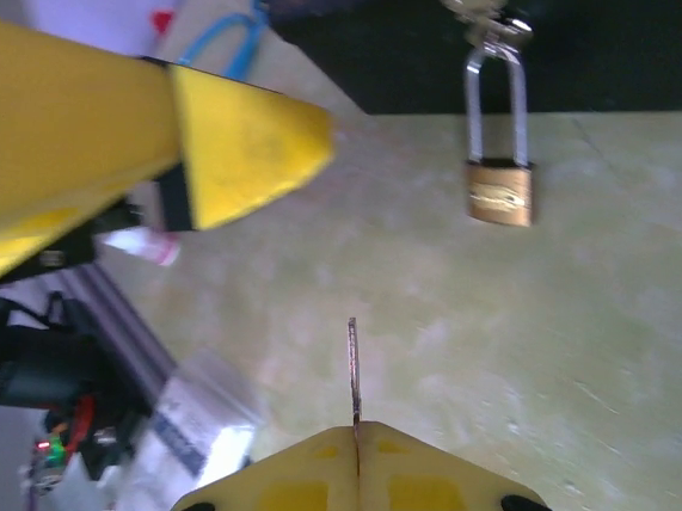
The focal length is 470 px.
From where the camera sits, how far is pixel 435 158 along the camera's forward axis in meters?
0.249

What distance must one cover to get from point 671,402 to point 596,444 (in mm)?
28

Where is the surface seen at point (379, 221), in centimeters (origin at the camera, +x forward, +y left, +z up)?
(25.8, -2.1, 1.9)

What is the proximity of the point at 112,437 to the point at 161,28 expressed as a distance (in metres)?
0.552

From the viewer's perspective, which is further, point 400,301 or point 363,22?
point 400,301

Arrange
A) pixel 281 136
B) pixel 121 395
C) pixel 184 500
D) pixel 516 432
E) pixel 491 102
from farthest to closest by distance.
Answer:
pixel 121 395
pixel 491 102
pixel 516 432
pixel 281 136
pixel 184 500

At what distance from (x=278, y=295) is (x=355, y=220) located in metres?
0.067

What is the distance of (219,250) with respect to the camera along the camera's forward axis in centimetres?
34.7

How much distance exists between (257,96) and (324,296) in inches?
5.43

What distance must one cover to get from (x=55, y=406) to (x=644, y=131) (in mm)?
424

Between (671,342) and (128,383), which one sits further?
(128,383)

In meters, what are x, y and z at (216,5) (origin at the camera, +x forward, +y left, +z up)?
(0.513, 0.136, 0.274)

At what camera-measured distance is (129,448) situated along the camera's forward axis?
0.332m

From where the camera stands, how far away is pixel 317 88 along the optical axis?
0.339 m

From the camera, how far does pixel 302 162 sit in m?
0.150

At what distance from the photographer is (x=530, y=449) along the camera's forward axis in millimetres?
171

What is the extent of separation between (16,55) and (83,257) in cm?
9.4

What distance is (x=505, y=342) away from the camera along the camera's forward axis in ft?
0.628

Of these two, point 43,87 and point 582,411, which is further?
point 582,411

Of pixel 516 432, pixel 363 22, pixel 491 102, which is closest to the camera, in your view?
pixel 516 432

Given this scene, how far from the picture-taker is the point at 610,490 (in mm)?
152

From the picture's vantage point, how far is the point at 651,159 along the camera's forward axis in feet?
0.591

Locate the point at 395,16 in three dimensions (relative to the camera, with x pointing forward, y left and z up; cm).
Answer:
(18.9, -2.2, 9.7)
